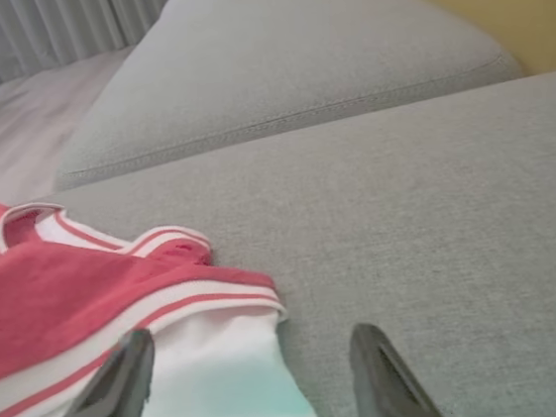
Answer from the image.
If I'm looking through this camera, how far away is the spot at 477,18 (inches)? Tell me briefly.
Estimated at 27.9 inches.

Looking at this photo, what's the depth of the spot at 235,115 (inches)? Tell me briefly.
About 21.8 inches from the camera.

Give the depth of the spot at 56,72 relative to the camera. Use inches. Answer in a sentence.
The spot at 56,72 sits about 132.6 inches away.

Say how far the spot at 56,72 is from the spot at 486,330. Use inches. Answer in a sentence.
It's about 144.8 inches.

